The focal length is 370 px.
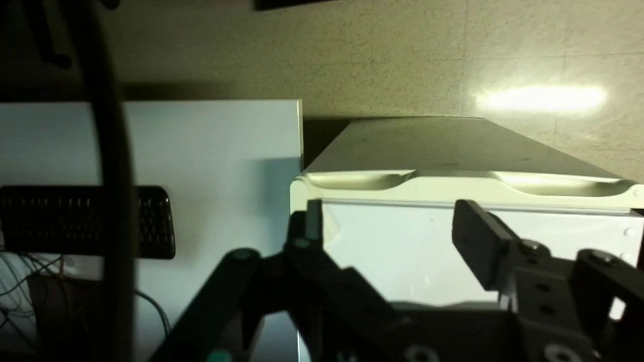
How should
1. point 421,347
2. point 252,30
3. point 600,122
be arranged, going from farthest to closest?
point 252,30 > point 600,122 > point 421,347

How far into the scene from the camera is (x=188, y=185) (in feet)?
2.708

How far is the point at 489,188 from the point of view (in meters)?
0.518

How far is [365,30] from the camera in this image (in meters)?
1.368

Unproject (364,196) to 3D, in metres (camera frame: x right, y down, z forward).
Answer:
(0.063, 0.022, 0.565)

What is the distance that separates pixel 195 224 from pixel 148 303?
26.0 centimetres

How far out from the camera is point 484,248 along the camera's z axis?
13.9 cm

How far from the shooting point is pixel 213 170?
0.804m

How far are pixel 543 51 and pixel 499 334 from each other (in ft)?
4.700

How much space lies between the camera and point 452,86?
133.3cm

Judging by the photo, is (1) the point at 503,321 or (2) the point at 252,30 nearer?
(1) the point at 503,321

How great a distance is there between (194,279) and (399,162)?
0.571m

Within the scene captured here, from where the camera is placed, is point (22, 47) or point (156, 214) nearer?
point (156, 214)

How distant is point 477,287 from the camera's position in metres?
0.556

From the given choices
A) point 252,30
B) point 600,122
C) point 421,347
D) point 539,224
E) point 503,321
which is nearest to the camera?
point 421,347

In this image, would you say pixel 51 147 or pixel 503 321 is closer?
pixel 503 321

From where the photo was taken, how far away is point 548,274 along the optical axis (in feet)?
0.334

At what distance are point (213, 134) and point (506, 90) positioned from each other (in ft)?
3.401

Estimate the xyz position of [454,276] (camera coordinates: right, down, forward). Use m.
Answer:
(0.198, 0.143, 0.562)

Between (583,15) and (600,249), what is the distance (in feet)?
3.426

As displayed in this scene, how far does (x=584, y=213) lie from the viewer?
0.501m

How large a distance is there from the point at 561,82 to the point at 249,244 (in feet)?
3.818

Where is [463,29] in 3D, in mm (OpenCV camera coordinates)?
(486, -533, 1286)
